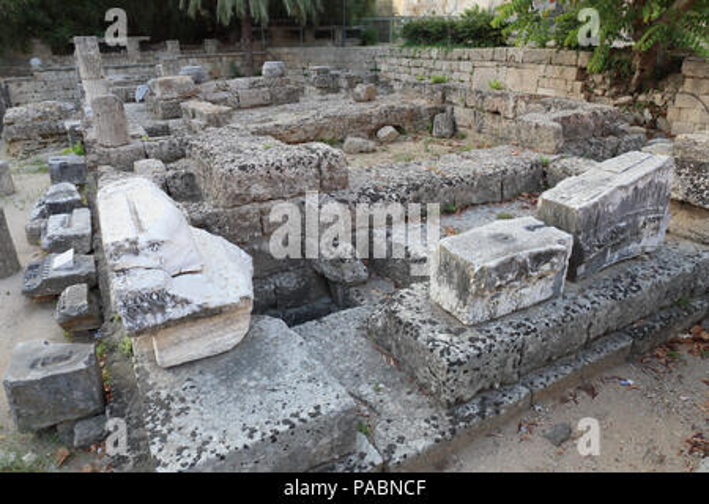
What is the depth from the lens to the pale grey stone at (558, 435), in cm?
261.1
